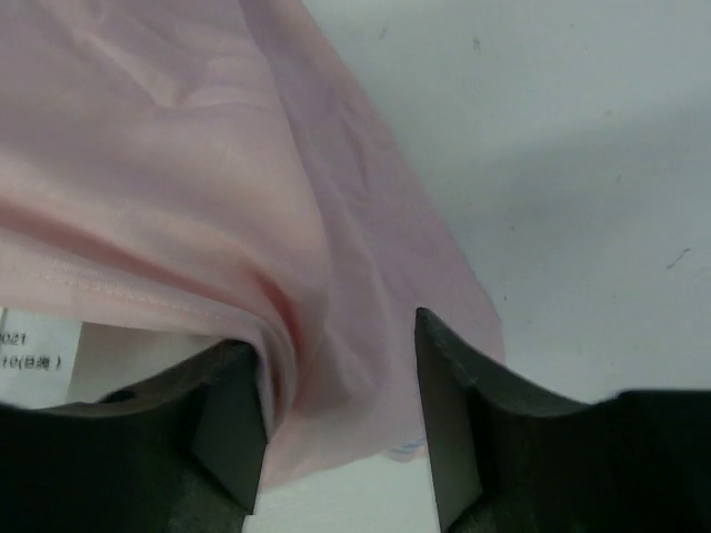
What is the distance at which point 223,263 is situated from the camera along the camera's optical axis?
0.505ft

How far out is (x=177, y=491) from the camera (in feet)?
0.22

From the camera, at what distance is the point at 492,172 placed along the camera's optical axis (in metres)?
0.26

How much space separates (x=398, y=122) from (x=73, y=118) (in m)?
0.16

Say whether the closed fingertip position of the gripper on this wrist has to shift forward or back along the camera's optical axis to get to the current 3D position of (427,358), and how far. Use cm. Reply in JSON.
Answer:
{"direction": "back", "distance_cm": 3.5}

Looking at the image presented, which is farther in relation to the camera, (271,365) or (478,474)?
(271,365)

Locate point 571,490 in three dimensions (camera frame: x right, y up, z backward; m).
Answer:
(0.020, -0.022, -0.042)

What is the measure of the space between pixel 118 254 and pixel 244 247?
0.04 m

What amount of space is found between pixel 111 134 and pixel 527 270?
23.5cm

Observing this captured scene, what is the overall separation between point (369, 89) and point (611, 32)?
0.15 m

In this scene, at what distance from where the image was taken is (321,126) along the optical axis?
24.7 cm

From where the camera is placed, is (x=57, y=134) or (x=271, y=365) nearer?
(x=271, y=365)

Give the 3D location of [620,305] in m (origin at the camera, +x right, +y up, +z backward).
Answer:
(0.165, -0.027, -0.279)

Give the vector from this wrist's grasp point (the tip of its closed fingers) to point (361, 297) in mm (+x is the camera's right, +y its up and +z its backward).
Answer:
(4, 2, -73)

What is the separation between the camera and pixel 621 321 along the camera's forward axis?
0.28 metres

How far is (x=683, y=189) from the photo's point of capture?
0.28 meters

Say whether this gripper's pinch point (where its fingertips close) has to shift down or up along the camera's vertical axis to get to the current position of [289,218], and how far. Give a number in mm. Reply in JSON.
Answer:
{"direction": "up", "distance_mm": 37}

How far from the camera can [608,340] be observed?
28.0cm

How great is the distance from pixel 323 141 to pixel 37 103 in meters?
0.13

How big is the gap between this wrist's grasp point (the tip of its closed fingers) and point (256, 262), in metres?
0.04

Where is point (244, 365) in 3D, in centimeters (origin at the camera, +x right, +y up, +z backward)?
(-2.7, -2.3, -9.7)

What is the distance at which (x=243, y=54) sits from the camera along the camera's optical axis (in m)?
0.22

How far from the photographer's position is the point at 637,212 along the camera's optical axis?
0.897 feet

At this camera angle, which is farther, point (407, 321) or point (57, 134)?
point (407, 321)

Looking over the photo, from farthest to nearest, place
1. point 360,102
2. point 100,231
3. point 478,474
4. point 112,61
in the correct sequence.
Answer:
point 360,102 > point 112,61 > point 100,231 > point 478,474

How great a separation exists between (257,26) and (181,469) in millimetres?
238

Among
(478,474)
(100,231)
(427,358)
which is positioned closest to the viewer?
(478,474)
